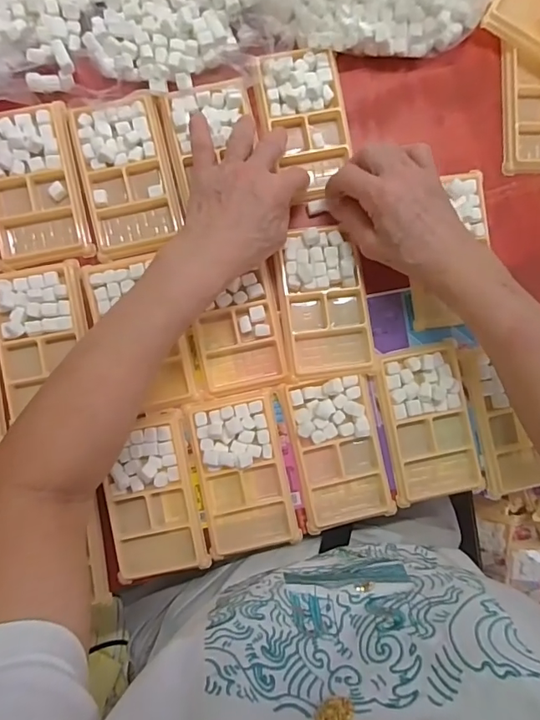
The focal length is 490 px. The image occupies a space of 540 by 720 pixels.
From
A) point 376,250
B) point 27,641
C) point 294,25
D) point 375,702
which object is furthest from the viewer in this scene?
point 294,25

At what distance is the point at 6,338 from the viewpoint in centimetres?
42.4

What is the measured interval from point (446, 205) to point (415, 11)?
0.185m

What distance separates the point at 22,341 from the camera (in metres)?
0.426

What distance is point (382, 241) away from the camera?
384 mm

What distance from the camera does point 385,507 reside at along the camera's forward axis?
0.437m

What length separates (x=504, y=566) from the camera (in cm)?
74.6

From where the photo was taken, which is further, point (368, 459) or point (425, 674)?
point (368, 459)

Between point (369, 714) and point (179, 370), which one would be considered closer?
point (369, 714)

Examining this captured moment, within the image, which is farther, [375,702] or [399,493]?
[399,493]

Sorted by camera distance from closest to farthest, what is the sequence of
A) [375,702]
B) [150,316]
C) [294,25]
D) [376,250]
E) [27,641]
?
[27,641] → [375,702] → [150,316] → [376,250] → [294,25]

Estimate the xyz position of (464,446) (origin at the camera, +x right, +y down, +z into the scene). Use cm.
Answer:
(17.7, 7.9, 44.6)

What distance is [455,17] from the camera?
0.441 meters

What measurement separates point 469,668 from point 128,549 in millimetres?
286

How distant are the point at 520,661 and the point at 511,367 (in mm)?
202

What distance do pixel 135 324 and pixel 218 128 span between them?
0.209 metres

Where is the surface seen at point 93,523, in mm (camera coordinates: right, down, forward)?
(-155, 144, 431)

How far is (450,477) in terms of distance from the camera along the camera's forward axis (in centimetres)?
44.8

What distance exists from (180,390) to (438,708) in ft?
0.950

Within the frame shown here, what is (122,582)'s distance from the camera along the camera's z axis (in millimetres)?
426

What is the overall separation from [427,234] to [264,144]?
147mm

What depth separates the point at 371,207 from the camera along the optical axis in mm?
378

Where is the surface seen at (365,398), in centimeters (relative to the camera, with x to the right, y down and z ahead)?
(8.5, 3.4, 43.5)
